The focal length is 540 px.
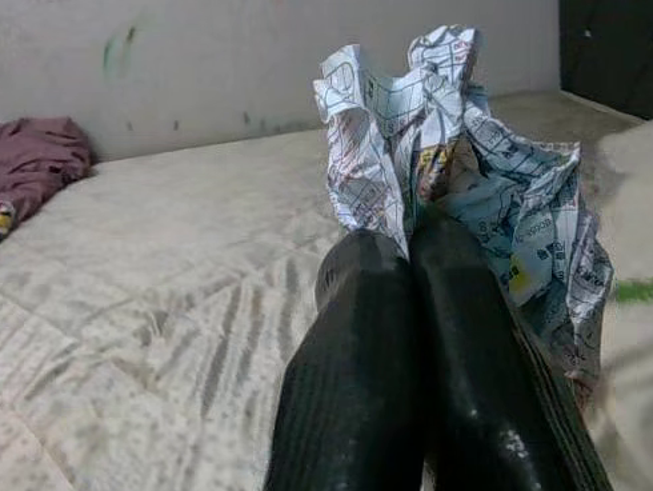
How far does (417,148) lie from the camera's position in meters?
0.104

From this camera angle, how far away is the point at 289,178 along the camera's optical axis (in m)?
1.091

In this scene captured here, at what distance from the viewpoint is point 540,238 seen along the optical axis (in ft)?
0.352

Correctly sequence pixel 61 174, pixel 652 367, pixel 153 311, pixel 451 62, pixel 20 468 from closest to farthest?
pixel 451 62
pixel 652 367
pixel 20 468
pixel 153 311
pixel 61 174

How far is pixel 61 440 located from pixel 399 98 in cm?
51.9

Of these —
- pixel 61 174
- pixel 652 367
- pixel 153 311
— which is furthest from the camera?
pixel 61 174

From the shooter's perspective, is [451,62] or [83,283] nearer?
[451,62]

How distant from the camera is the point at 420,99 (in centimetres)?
10.7

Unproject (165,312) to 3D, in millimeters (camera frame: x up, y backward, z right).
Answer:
(-83, -690, -197)

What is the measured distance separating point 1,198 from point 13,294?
438 mm

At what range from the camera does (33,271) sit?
34.42 inches

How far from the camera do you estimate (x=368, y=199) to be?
102mm

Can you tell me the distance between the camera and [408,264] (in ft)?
0.279

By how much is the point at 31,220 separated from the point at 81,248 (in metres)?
0.262

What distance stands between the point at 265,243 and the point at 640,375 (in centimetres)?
58.9

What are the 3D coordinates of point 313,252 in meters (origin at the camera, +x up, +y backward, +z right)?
(-0.010, -0.768, -0.017)

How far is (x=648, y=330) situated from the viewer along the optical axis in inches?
12.38

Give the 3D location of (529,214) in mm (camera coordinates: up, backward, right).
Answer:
(6, -108, 42)

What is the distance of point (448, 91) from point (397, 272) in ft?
0.157

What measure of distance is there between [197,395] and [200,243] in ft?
1.195

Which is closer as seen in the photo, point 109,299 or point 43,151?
point 109,299

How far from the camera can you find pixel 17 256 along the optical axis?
3.103 feet

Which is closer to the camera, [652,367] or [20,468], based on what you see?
[652,367]
